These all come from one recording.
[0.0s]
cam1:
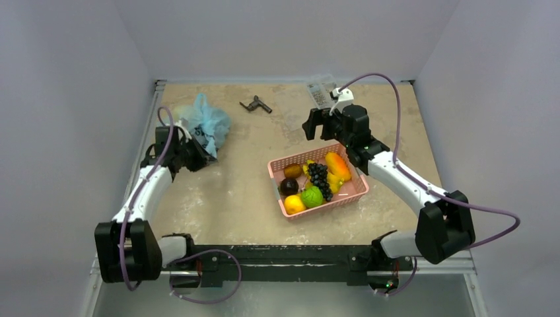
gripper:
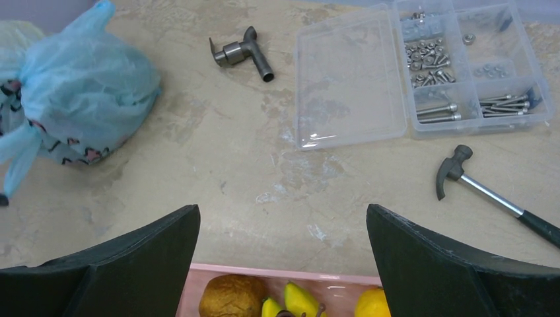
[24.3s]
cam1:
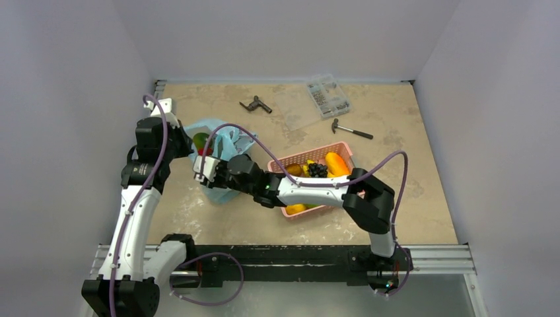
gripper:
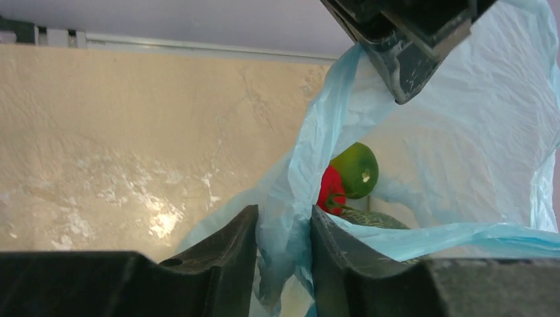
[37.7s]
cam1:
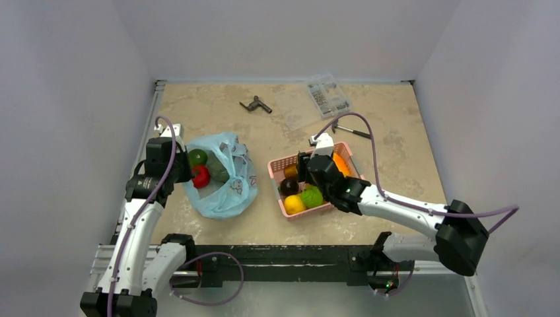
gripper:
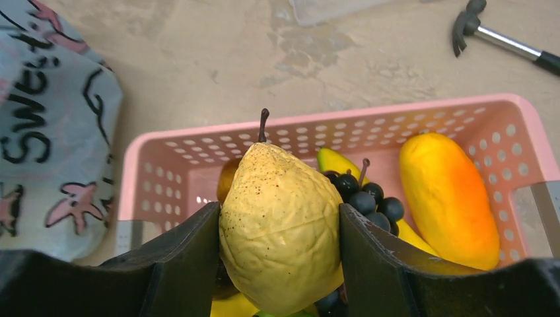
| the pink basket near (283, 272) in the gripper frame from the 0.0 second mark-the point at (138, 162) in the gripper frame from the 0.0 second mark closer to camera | the pink basket near (283, 272) in the gripper frame from the 0.0 second mark |
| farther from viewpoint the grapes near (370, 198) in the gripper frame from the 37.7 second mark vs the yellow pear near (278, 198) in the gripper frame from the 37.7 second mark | the grapes |
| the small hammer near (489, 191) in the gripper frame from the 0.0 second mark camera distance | 29.6 cm |
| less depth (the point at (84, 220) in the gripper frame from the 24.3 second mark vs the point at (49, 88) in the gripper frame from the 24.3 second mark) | the point at (84, 220) in the gripper frame from the 24.3 second mark |
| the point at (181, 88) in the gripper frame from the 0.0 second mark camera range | 46.4 cm |
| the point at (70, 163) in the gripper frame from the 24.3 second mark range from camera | 28.1 cm |
